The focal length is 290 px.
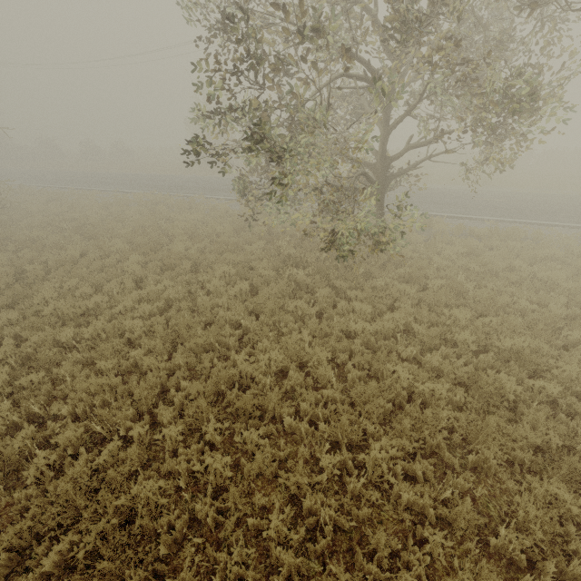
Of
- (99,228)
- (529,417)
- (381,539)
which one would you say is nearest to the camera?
(381,539)

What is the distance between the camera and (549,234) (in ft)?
41.2

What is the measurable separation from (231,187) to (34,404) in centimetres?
1932

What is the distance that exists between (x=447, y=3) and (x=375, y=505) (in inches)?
337

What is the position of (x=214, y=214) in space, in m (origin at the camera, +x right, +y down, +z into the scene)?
(-4.12, -4.12, 15.79)

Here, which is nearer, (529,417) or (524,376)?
(529,417)

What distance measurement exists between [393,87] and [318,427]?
9627mm

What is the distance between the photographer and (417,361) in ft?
21.8

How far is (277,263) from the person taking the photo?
410 inches

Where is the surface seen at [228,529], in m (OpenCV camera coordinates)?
(-0.82, 3.17, 3.85)

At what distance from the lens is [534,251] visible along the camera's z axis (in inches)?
407

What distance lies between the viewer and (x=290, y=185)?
6.32m

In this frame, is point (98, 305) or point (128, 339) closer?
point (128, 339)

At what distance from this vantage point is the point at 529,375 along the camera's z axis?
611 cm

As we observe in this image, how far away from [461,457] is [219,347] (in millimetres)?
5157

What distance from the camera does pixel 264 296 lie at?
8.70 m

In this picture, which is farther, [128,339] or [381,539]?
[128,339]

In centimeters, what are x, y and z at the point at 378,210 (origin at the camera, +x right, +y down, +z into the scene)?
(317, -291, 1052)

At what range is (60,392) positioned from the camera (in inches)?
234

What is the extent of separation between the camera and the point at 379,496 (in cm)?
427

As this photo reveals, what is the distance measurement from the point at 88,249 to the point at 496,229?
55.7 ft

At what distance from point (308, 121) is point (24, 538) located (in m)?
8.67

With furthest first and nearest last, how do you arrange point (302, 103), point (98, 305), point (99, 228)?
point (99, 228), point (98, 305), point (302, 103)
